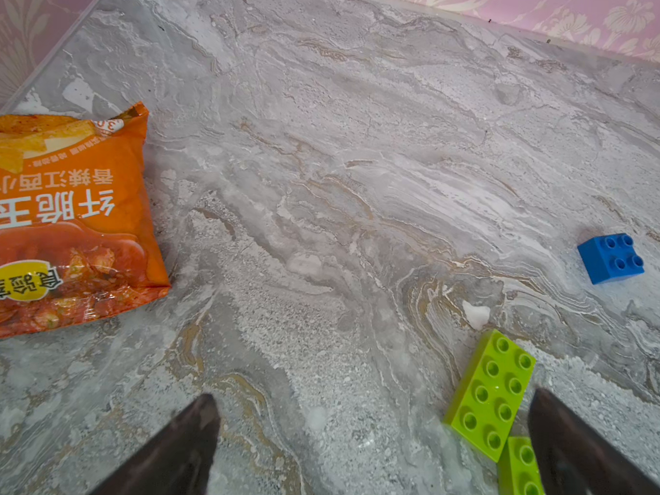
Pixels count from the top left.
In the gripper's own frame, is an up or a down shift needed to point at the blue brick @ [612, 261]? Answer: down
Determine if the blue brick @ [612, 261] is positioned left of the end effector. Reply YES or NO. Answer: NO
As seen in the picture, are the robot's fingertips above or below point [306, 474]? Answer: above
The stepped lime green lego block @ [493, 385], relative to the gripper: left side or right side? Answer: right
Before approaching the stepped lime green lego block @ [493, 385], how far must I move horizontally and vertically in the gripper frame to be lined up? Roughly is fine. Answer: right by 0.07 m, down by 0.09 m
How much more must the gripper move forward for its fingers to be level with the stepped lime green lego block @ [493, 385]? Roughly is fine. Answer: 0.08 m
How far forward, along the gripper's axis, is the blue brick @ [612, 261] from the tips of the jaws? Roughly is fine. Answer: 0.14 m
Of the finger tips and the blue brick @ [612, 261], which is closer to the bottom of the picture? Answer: the finger tips
